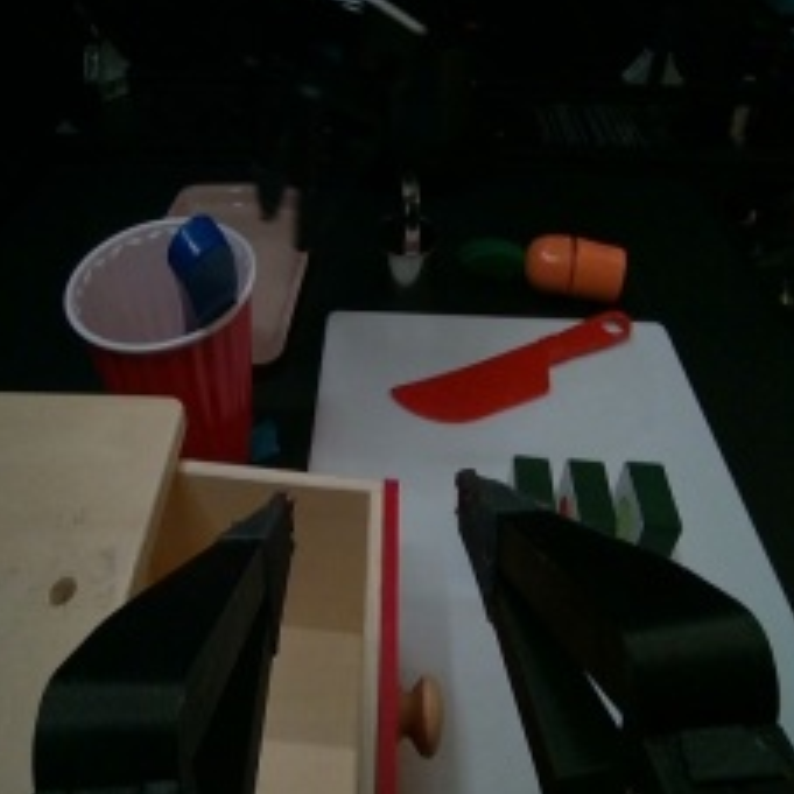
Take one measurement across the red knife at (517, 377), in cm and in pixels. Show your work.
True span ≈ 3.5 cm
Opposite edges: (508, 350), (525, 400)
Apparent span = √((525 - 508)² + (400 - 350)²) = 53 px
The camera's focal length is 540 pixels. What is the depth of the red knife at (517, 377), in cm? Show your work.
Distance from the camera = focal length × true span / apparent span = 540 × 3.5 / 53 = 35.7 cm
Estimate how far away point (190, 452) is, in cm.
28.1
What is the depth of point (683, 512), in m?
0.312
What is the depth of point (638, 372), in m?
0.380
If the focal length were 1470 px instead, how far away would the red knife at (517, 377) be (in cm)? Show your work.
Distance from the camera = focal length × true span / apparent span = 1470 × 3.5 / 53 = 97.1 cm
